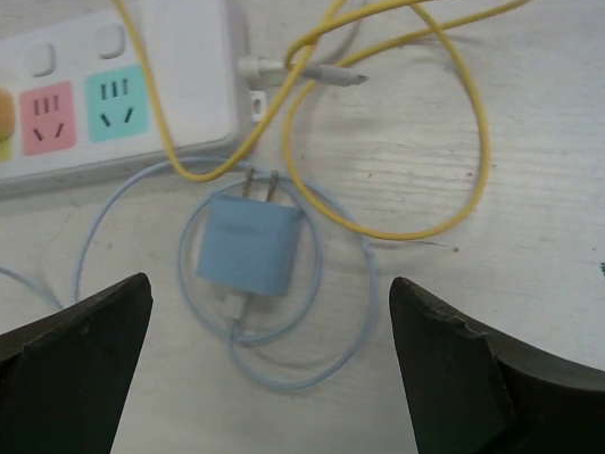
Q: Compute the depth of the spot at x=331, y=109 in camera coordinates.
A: approx. 22.1 centimetres
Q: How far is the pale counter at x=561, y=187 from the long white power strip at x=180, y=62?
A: approx. 18.0 centimetres
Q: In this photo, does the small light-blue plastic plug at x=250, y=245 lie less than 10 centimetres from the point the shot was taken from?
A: no
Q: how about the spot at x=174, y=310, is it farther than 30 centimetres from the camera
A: no
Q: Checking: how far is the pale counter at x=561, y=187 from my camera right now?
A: approx. 19.6 centimetres
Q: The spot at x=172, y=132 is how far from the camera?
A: approx. 20.7 centimetres
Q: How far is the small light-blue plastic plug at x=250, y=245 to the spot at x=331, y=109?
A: approx. 7.8 centimetres
